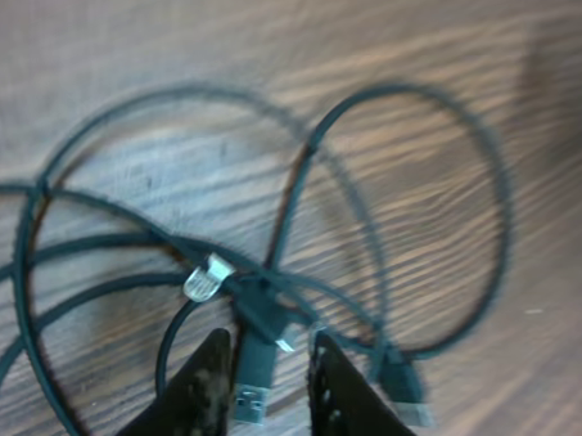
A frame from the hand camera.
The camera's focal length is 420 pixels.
Query: Give the pixel coordinates of a silvery plug.
Result: (206,282)
Query: Where in the image can you see a dark USB plug?
Result: (248,387)
